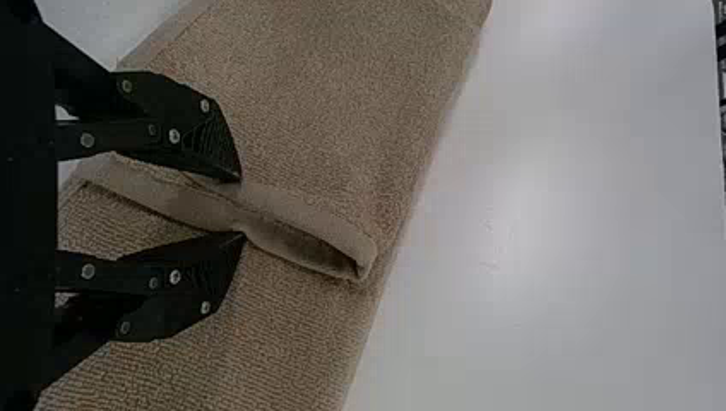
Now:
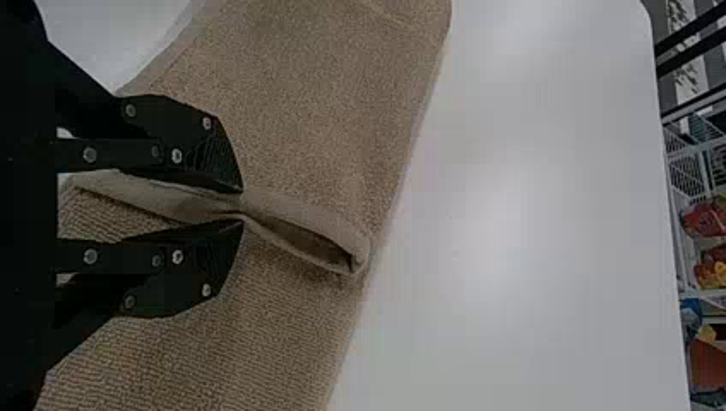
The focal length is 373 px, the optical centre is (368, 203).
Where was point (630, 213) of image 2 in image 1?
[682, 223]
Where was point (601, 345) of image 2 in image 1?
[646, 368]
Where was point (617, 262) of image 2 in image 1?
[665, 278]
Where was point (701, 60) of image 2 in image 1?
out of view
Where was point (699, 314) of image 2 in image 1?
out of view
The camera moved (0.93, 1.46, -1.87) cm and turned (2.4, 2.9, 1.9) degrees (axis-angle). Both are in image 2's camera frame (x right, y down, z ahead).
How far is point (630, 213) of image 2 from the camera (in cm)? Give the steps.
Same point in image 1: (682, 223)
Lens distortion: small
Without the rotation = (682, 223) rotated by (-2.4, -2.9, -1.9) degrees = (652, 228)
Parallax in x = 652 - 630 = 22 px
Pixels from centre = 652 - 368 = 284 px
Depth = (focal length × move right - pixels from centre × move ahead) / parallax = (373 × 0.93 - 284 × (-1.87)) / 22 = (346.89 - (-531.08)) / 22 = 877.97 / 22 = 39.9 cm
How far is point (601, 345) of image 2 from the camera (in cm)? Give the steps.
Same point in image 1: (646, 368)
Lens distortion: small
Without the rotation = (646, 368) rotated by (-2.4, -2.9, -1.9) degrees = (628, 372)
Parallax in x = 628 - 601 = 27 px
Pixels from centre = 628 - 368 = 260 px
Depth = (focal length × move right - pixels from centre × move ahead) / parallax = (373 × 0.93 - 260 × (-1.87)) / 27 = (346.89 - (-486.2)) / 27 = 833.09 / 27 = 30.9 cm
